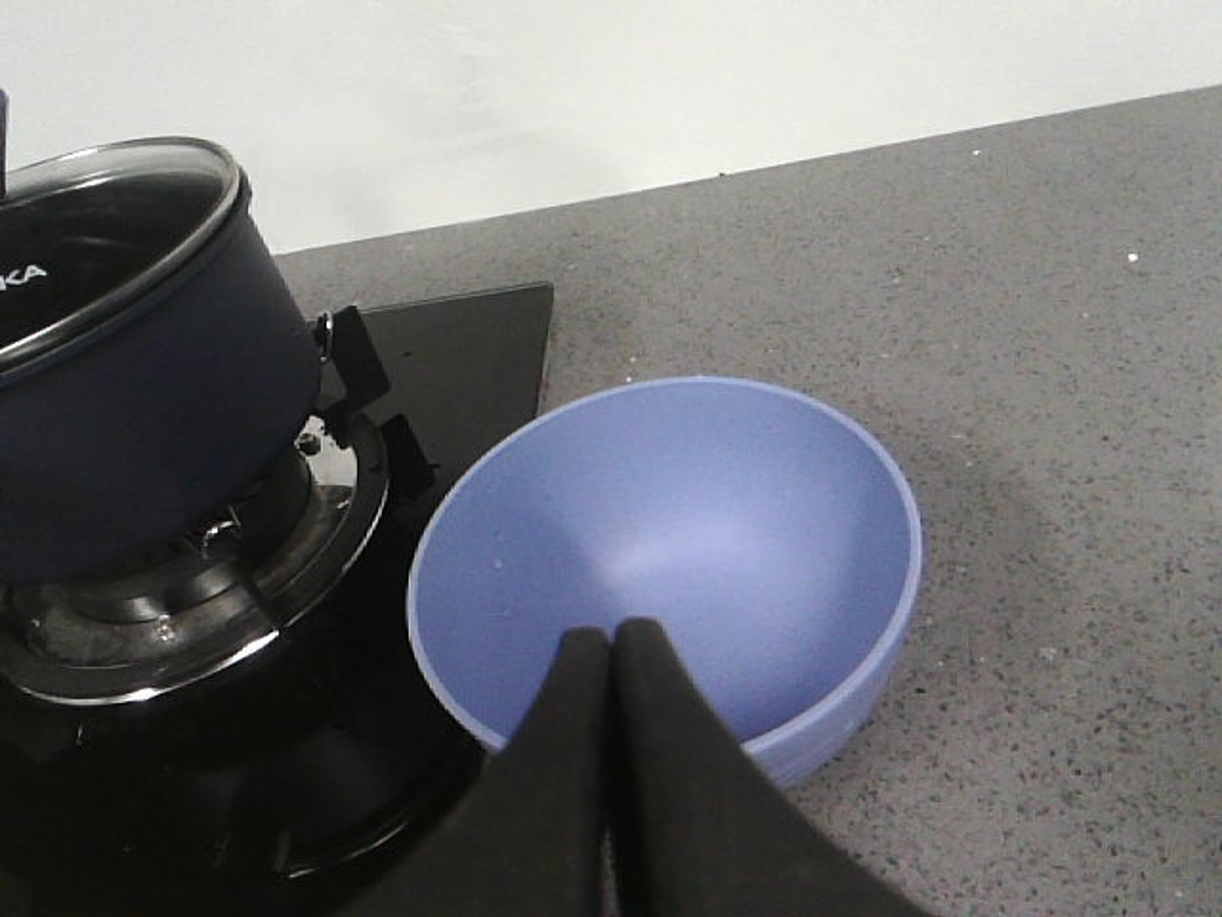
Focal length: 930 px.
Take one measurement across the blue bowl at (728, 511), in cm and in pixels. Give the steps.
Physical size ~ 14.7 cm
Opposite edges: (424, 538), (912, 602)
Apparent size = sqrt((912 - 424)**2 + (602 - 538)**2) = 492 px
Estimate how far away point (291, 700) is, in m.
0.344
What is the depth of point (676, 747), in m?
0.083
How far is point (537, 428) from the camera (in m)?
0.326
